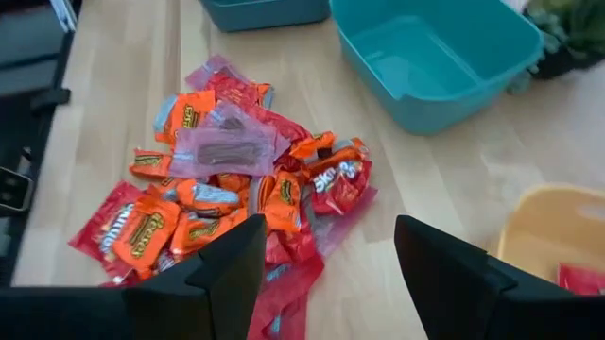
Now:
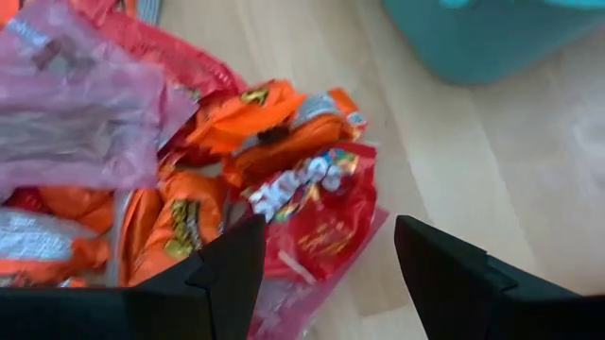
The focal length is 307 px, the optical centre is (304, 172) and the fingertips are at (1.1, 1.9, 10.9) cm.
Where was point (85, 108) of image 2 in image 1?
[244, 143]
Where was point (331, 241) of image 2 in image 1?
[350, 195]
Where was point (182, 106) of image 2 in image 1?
[284, 143]
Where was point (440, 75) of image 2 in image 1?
[407, 130]
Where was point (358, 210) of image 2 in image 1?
[362, 183]
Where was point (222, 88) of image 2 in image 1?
[300, 137]
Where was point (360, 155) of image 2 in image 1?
[364, 163]
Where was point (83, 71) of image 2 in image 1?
[242, 129]
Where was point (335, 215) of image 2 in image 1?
[352, 185]
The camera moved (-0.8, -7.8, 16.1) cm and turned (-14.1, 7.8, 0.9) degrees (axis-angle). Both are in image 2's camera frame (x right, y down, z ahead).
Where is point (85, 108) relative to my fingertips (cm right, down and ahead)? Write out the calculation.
In image 1: (244, 143)
Lens distortion: small
Corrected for the turn = (244, 143) rotated by (14.1, -7.8, -0.9) degrees = (193, 62)
Parallax in x = 193 − 85 = 108 px
Pixels from centre = 193 − 304 = -111 px
Depth = (focal length × move right − pixels from centre × move ahead) ÷ parallax = (307 × (-0.8) − (-111) × 16.1) ÷ 108 = (-245.6 − (-1787.1)) ÷ 108 = 1541.5 ÷ 108 = 14.3 cm
Right of the camera ≈ -10.3 cm
Down from the camera ≈ -3.1 cm
From the fingertips = (right, down, depth) − fingertips = (-10.3, -3.1, 14.3) − (1.1, 1.9, 10.9) = (-11.4, -5.0, 3.4) cm
Between the fingers? no
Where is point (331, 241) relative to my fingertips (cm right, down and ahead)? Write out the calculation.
In image 1: (350, 195)
Lens distortion: small
Corrected for the turn = (350, 195) rotated by (14.1, -7.8, -0.9) degrees = (308, 119)
Parallax in y = 119 − 241 = -122 px
Pixels from centre = 119 − 172 = -53 px
Depth = (focal length × move down − pixels from centre × move ahead) ÷ parallax = (307 × (-7.8) − (-53) × 16.1) ÷ (-122) = (-2394.6 − (-853.3)) ÷ (-122) = -1541.3 ÷ (-122) = 12.6 cm
Right of the camera = (x − centre x) × depth ÷ focal length = (331 − 304) × 12.6 ÷ 307 = 1.1 cm
Down from the camera = (y − centre y) × depth ÷ focal length = (241 − 172) × 12.6 ÷ 307 = 2.8 cm
From the fingertips = (right, down, depth) − fingertips = (1.1, 2.8, 12.6) − (1.1, 1.9, 10.9) = (0.0, 0.9, 1.7) cm
Between the fingers? maybe
